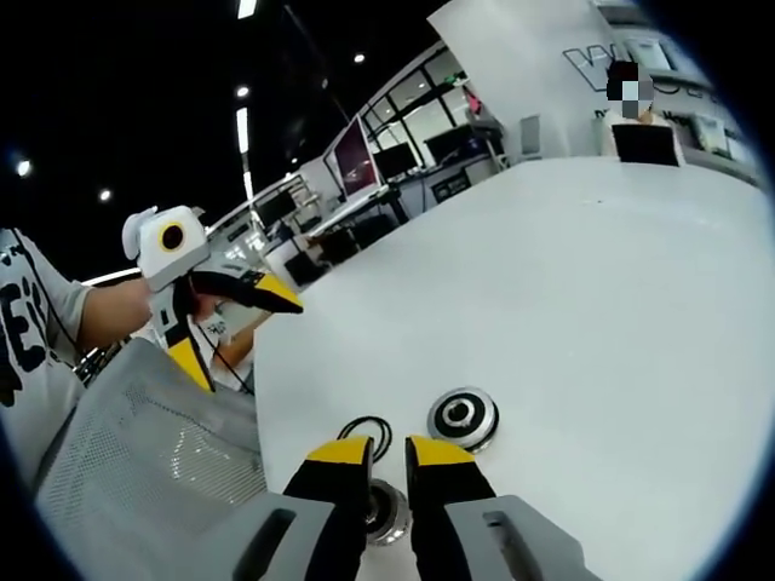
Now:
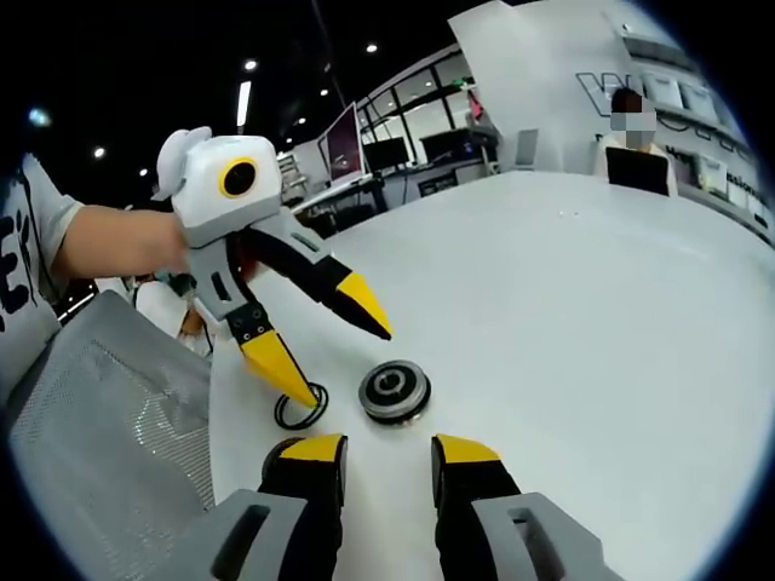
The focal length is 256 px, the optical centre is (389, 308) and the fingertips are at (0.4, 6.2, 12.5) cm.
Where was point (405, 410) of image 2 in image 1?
[476, 440]
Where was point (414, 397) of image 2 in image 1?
[484, 427]
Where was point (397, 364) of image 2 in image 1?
[463, 392]
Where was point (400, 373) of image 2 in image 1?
[468, 402]
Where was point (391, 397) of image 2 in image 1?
[462, 429]
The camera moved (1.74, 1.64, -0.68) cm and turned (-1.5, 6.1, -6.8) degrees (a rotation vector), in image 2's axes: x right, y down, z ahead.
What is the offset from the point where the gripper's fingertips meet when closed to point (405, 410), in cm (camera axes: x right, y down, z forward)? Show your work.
Match in image 1: (476, 440)
Lens distortion: too large to triangulate
Estimated depth ≈ 13.3 cm
Right of the camera ≈ 0.9 cm
Down from the camera ≈ 5.6 cm
Offset = (right, down, depth) - fingertips = (0.9, 5.6, 13.3) - (0.4, 6.2, 12.5) = (0.5, -0.6, 0.8) cm
Between the fingers? maybe
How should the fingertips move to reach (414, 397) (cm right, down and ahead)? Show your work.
Match in image 1: (484, 427)
Lens distortion: too large to triangulate
Estimated depth ≈ 13.6 cm
Right of the camera ≈ 1.4 cm
Down from the camera ≈ 5.0 cm
Offset = (right, down, depth) - fingertips = (1.4, 5.0, 13.6) - (0.4, 6.2, 12.5) = (1.0, -1.2, 1.1) cm
Between the fingers? maybe
